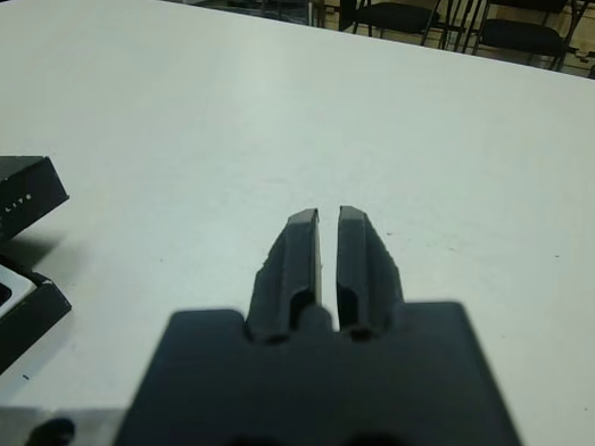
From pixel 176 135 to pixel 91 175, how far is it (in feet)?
0.24

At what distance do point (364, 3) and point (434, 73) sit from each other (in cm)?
234.5

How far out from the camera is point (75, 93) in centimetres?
36.2

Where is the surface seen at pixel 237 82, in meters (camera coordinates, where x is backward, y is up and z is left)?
(-0.387, 0.157, 0.067)

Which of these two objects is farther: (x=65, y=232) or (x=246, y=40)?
(x=246, y=40)

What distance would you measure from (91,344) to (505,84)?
0.48m

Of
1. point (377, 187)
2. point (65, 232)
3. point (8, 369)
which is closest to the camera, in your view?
point (8, 369)

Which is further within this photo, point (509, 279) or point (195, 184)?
point (195, 184)

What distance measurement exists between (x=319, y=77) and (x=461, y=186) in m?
0.23

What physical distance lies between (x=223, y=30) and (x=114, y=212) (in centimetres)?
42.1

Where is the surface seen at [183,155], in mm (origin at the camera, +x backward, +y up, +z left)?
(-279, 54, 90)

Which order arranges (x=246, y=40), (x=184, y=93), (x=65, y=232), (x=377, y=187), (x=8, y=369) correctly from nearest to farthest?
(x=8, y=369), (x=65, y=232), (x=377, y=187), (x=184, y=93), (x=246, y=40)

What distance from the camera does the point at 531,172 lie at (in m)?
0.26

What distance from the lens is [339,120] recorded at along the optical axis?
0.33 m

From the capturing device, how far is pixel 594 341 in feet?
0.51

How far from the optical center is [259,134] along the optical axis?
0.30m

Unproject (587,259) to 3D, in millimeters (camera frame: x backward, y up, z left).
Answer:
(-194, -23, -180)

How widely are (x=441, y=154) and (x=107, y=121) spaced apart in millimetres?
298

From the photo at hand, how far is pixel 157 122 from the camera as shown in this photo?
31.7cm

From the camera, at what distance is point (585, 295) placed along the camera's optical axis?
0.17 metres

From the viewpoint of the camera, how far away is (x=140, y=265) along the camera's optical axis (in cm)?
19.6

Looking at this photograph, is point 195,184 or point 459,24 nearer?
point 195,184

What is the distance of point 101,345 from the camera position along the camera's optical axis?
0.16 m
